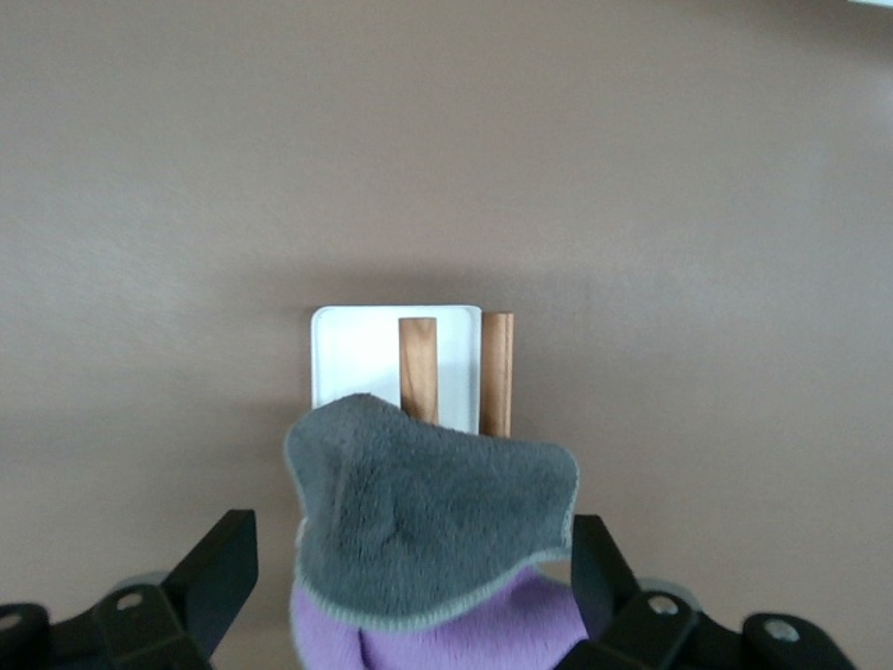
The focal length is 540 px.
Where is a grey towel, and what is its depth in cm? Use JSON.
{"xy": [426, 515], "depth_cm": 18.4}
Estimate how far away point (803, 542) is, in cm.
44.4
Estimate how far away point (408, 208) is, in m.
0.331
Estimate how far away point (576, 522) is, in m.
0.145
